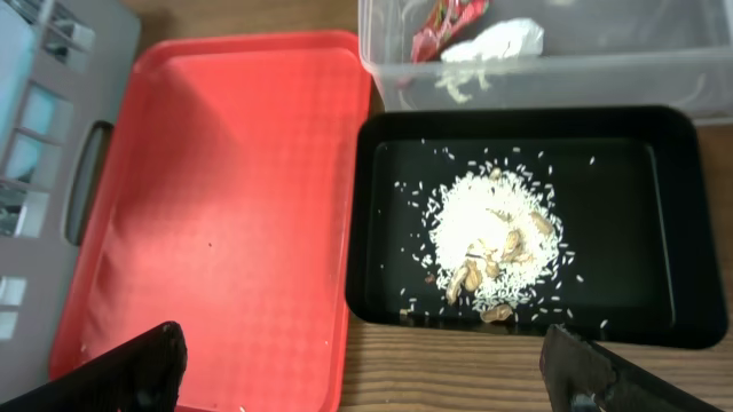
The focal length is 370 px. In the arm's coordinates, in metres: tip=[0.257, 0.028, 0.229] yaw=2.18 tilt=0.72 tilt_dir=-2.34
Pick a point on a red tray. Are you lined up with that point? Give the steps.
Red tray: at (212, 255)
Spot straight below the gripper: (407, 321)
Gap right in the picture ≈ -0.197 m
Gap up in the picture ≈ 0.060 m
Picture right, in the arm's axes = (cos(yaw), sin(yaw)) = (cos(2.18), sin(2.18)) = (-0.572, 0.820)
Picture up, in the arm's axes = (-sin(yaw), cos(yaw)) = (-0.820, -0.572)
Move = gap right × picture right + gap up × picture up = -0.197 × (-0.572, 0.820) + 0.060 × (-0.820, -0.572) = (0.063, -0.196) m
New position = tip + move = (0.257, 0.028) + (0.063, -0.196) = (0.320, -0.168) m
Length of the move = √(0.063² + (-0.196)²) = 0.206 m
Lined up (within 0.02 m)? 0.206 ≥ 0.02, so no
